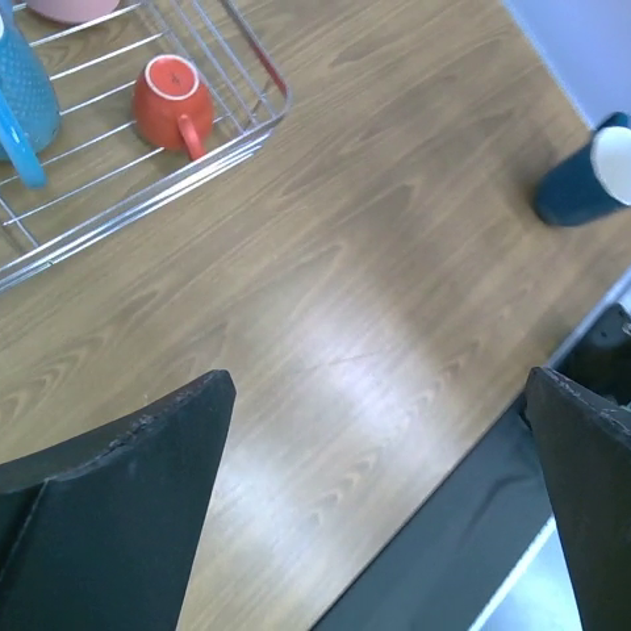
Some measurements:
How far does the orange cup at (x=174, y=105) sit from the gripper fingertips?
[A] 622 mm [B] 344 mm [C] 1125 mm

B

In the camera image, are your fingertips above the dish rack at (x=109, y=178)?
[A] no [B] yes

A

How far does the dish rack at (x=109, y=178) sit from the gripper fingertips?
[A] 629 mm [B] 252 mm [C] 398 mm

C

